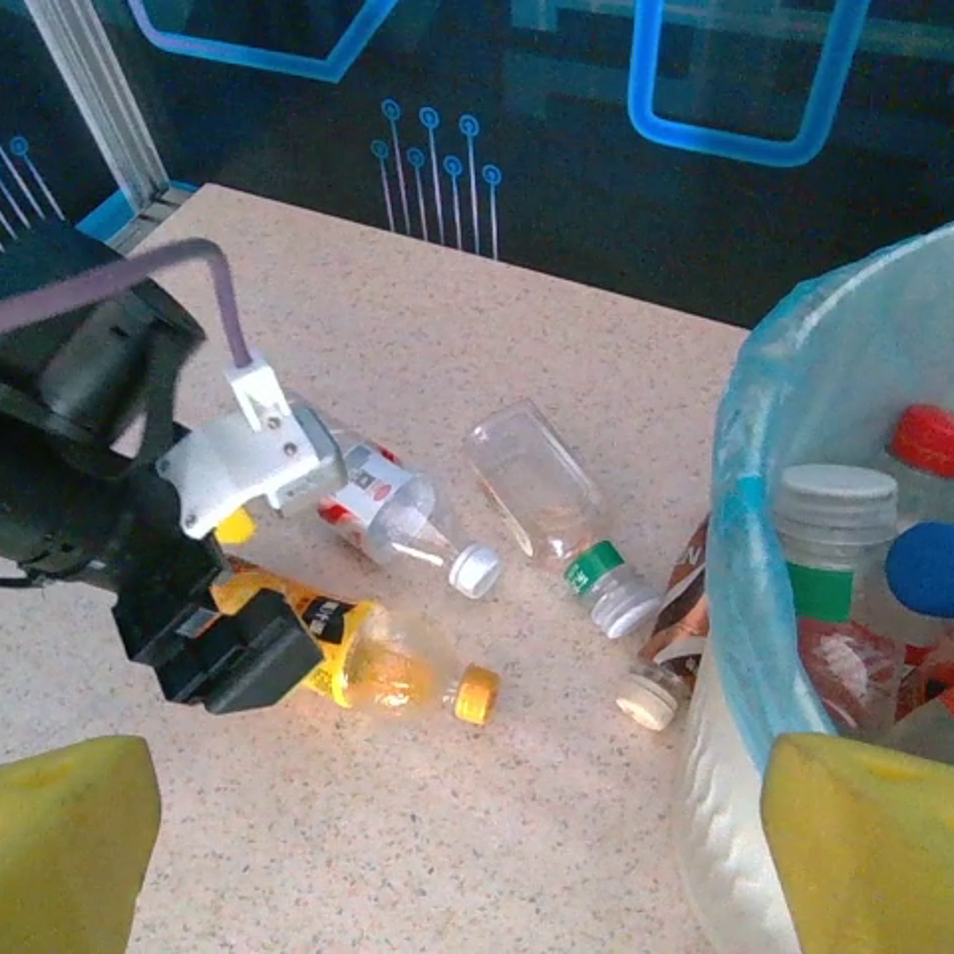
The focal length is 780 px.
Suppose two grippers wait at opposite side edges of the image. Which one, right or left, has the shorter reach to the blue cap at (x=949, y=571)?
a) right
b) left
a
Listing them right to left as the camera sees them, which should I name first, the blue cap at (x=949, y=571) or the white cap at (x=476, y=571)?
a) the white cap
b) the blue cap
b
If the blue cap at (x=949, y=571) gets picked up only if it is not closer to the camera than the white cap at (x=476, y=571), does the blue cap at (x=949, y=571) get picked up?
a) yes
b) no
b
